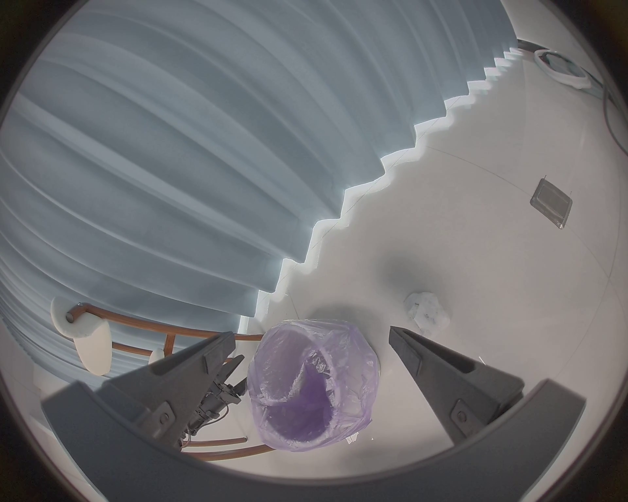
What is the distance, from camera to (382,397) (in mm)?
327

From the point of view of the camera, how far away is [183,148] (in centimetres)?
32.4

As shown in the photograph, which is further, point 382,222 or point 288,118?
point 382,222

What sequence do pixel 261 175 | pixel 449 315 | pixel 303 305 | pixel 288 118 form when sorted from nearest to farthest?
pixel 449 315, pixel 288 118, pixel 261 175, pixel 303 305

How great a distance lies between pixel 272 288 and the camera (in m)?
0.72

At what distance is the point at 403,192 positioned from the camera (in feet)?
1.69

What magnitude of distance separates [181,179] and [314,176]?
387 millimetres

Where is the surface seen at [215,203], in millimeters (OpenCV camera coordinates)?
(-270, -130, 416)

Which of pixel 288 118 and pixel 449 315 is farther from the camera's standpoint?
pixel 288 118

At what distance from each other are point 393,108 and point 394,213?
1.140ft

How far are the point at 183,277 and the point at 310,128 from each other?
0.67 metres

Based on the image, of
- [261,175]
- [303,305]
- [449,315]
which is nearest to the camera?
[449,315]

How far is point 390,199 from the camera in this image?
1.762 feet

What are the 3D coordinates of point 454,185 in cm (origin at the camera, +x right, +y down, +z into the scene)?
(42.7, -19.8, 40.0)

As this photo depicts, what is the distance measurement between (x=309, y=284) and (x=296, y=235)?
19.4 centimetres

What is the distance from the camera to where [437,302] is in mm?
320

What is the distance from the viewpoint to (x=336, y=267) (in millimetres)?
581

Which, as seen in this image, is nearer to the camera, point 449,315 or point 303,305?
point 449,315

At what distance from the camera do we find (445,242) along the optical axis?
37.5 cm

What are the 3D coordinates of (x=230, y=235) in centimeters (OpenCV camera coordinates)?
(-30.1, -5.5, 57.0)

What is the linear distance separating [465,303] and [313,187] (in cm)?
52.5

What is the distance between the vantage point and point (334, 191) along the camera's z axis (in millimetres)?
603

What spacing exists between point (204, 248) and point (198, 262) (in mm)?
52
